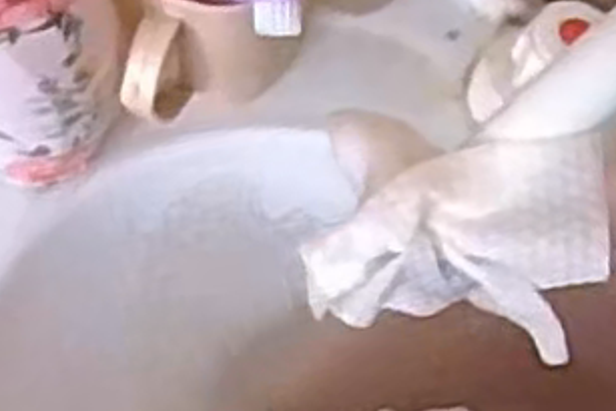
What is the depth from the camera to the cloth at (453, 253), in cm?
32.1
